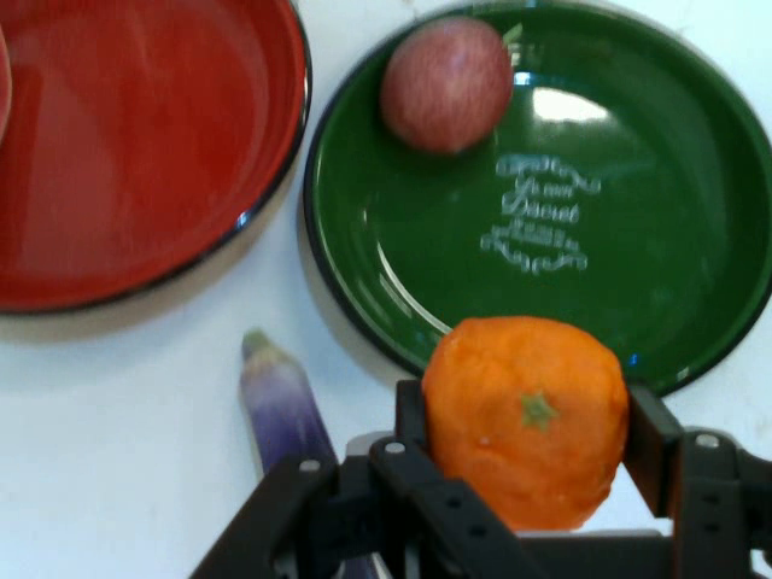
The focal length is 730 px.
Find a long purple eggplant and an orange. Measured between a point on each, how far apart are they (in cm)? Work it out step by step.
Long purple eggplant: pixel (287, 427), depth ≈ 31.1 cm
Orange: pixel (526, 392), depth ≈ 15.8 cm
Gap in the image plane ≈ 8.1 cm
Depth gap = 31.1 - 15.8 = 15.3 cm
Total distance = √(gap in the image plane² + depth gap²) = √(8.1² + 15.3²) = 17.3 cm
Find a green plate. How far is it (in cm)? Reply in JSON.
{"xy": [609, 214], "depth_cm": 37.0}
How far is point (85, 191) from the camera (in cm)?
37.4
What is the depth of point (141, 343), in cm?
35.1
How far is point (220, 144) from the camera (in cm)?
38.3
